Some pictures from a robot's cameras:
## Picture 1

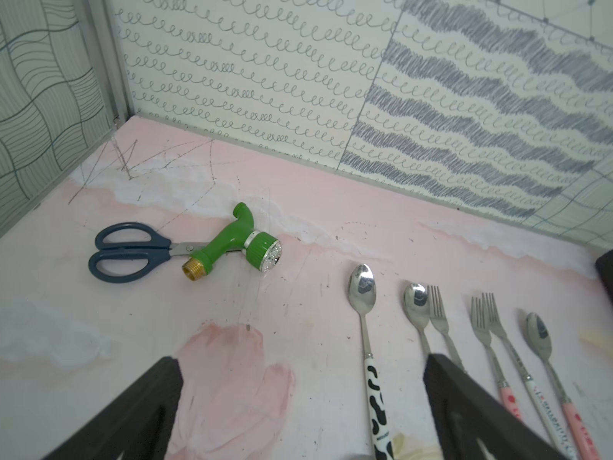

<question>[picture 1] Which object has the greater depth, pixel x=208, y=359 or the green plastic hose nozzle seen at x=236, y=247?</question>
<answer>the green plastic hose nozzle seen at x=236, y=247</answer>
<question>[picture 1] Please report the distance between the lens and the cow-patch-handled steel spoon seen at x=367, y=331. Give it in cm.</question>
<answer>about 30 cm</answer>
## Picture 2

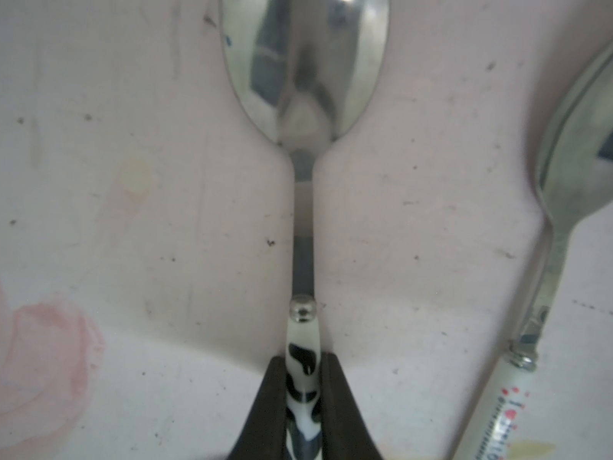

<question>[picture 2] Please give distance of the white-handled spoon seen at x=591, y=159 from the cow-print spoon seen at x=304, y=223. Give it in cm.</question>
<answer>about 8 cm</answer>
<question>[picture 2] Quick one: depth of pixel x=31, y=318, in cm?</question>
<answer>about 9 cm</answer>
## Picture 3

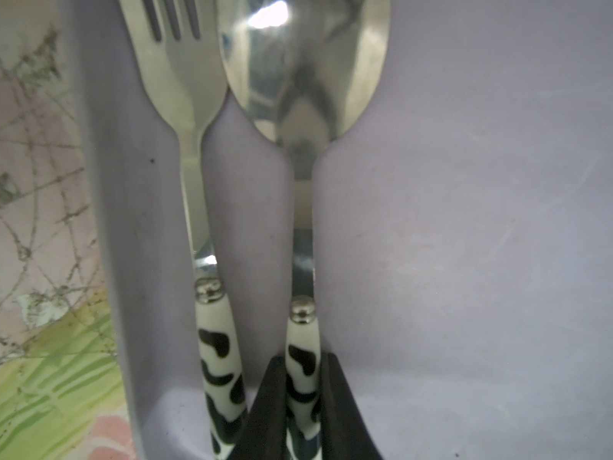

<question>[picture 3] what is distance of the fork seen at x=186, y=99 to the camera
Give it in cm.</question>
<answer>about 7 cm</answer>
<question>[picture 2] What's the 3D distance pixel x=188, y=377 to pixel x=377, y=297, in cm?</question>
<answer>about 7 cm</answer>
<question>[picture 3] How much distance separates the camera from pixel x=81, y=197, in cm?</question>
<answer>about 8 cm</answer>
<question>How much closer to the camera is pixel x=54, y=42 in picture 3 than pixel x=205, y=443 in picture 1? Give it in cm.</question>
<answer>14 cm</answer>
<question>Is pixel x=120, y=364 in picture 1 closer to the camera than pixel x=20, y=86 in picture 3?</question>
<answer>no</answer>
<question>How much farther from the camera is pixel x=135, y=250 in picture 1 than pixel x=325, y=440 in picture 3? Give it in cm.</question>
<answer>20 cm</answer>
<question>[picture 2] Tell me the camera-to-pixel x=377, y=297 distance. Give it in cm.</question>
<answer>about 9 cm</answer>
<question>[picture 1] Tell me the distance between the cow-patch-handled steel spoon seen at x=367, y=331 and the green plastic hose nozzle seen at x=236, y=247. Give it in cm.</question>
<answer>about 18 cm</answer>
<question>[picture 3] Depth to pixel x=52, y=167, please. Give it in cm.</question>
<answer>about 8 cm</answer>
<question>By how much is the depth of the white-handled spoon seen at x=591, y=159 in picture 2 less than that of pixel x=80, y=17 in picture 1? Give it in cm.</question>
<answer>25 cm</answer>
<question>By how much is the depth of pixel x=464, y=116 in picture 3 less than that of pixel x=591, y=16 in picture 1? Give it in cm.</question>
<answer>24 cm</answer>
